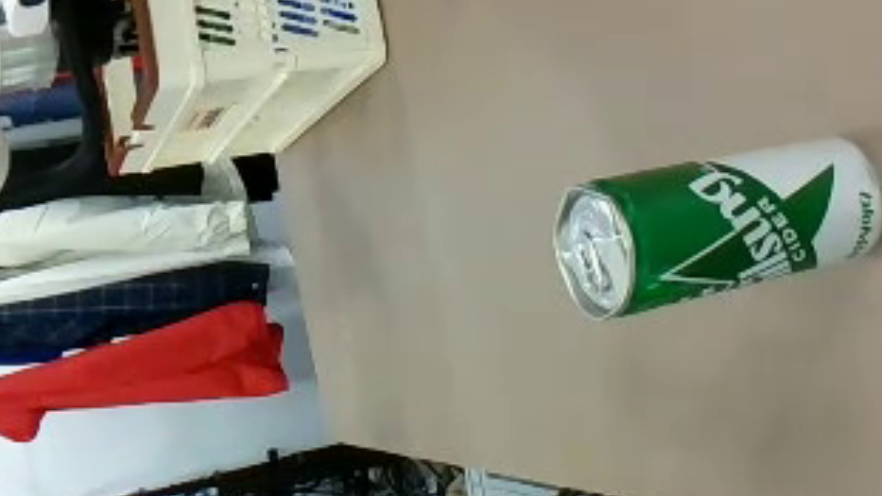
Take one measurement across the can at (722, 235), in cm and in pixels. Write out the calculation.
True span ≈ 4.6 cm
Endpoints: (708, 164), (732, 286)
Span in pixels = √((732 - 708)² + (286 - 164)²) = 124 px
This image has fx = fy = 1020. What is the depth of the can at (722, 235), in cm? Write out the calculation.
Distance from the camera = focal length × true span / span in pixels = 1020 × 4.6 / 124 = 37.8 cm
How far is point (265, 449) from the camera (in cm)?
290.4
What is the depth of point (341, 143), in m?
0.999
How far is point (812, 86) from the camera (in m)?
0.420
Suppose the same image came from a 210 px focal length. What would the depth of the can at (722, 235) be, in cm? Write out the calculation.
Distance from the camera = focal length × true span / span in pixels = 210 × 4.6 / 124 = 7.8 cm
